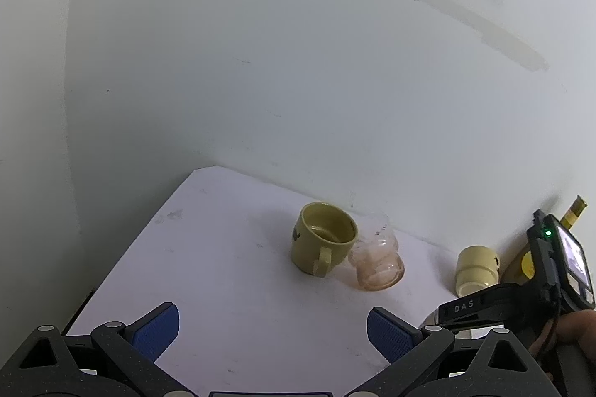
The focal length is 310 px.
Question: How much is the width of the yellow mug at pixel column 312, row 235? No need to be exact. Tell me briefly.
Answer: Close to 8 centimetres.

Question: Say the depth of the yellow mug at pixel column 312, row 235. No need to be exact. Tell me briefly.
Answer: 37 centimetres from the camera.

